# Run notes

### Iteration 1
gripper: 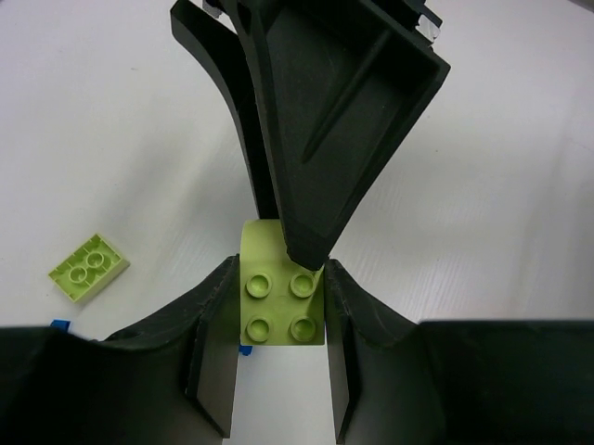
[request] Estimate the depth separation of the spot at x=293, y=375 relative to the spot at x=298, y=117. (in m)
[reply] Around 0.184 m, I think.

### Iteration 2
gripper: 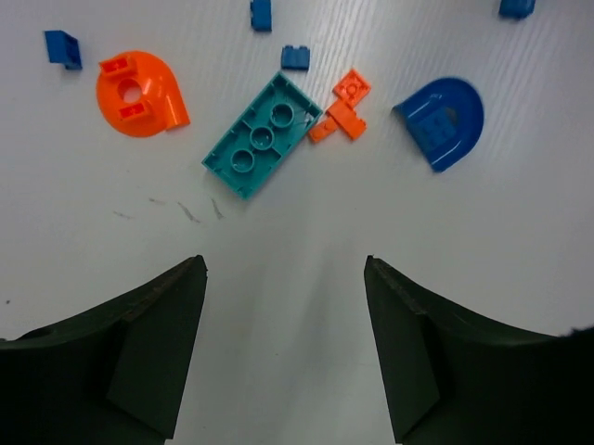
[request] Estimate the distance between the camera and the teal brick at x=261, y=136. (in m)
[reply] 0.203 m or so.
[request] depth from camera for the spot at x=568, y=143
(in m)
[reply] I'd estimate 0.220 m.
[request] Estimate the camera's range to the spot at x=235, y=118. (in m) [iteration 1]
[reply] Somewhere near 0.164 m.

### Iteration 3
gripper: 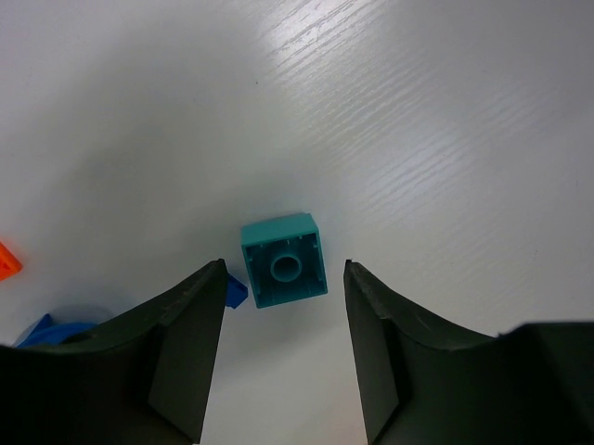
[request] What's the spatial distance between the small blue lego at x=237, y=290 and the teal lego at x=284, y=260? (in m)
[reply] It comes to 0.030 m.
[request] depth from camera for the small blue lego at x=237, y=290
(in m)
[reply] 0.170 m or so.
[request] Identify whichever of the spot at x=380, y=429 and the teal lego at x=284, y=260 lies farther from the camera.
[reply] I think the teal lego at x=284, y=260.
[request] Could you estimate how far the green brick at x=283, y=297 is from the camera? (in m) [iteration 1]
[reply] Depth: 0.133 m.

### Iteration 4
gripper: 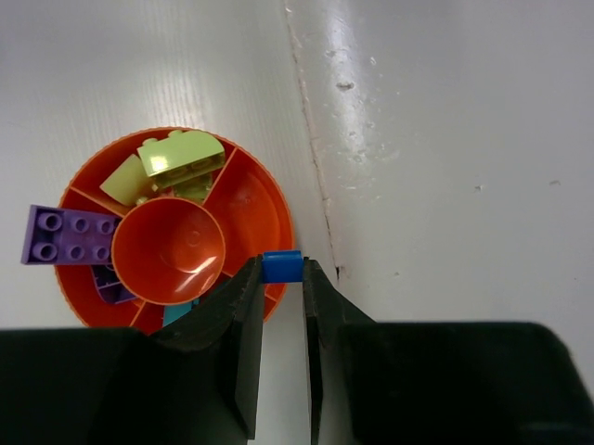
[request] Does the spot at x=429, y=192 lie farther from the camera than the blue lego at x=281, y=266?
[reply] yes
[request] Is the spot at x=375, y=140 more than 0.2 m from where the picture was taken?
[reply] yes

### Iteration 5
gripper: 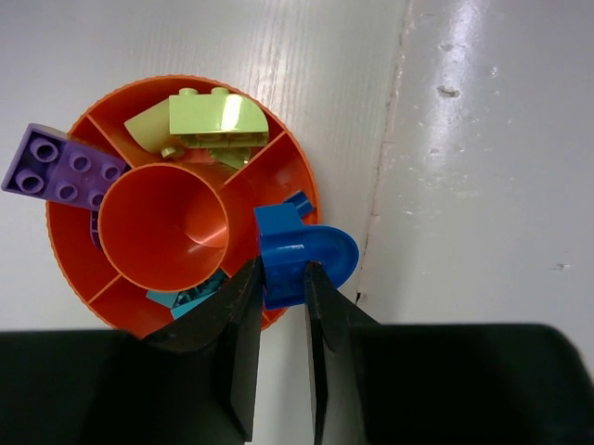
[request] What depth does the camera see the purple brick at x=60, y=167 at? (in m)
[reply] I'd say 0.172 m.
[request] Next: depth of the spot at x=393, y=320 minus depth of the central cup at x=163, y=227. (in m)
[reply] My estimate is 0.068 m.
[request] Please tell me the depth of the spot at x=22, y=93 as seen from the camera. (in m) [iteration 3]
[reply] About 0.132 m from the camera.
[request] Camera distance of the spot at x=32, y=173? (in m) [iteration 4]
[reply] 0.297 m.
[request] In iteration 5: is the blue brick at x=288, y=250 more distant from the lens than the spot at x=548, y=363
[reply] yes
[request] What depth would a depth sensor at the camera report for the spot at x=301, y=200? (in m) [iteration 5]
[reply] It's about 0.206 m away.
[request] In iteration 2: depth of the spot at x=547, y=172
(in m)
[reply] Roughly 0.223 m.
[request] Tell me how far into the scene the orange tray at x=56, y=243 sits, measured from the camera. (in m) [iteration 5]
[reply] I'd say 0.197 m.
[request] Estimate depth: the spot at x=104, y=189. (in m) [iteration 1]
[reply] It's about 0.323 m away.
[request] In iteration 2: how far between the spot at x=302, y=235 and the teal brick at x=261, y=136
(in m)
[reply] ~0.064 m
